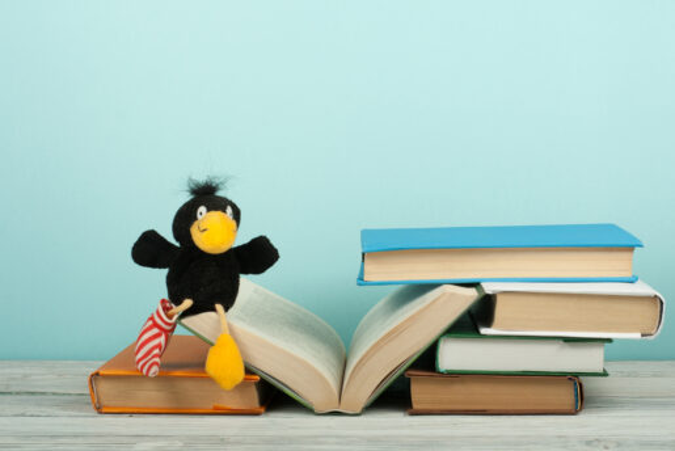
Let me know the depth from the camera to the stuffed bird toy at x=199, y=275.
82.5 centimetres
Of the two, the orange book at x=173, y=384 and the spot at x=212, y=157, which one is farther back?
the spot at x=212, y=157
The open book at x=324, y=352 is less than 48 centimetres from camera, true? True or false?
false
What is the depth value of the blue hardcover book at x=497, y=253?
82.9 centimetres
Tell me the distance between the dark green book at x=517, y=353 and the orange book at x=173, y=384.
26.5 centimetres
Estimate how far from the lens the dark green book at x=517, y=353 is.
82.7 centimetres
